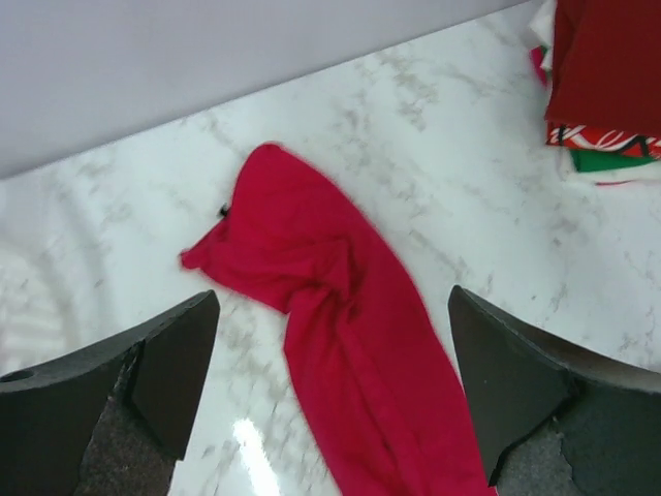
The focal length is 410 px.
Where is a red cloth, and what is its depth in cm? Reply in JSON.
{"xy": [377, 388], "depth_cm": 44.7}
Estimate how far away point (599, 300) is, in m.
0.492
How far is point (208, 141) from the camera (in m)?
0.521
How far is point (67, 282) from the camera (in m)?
0.467
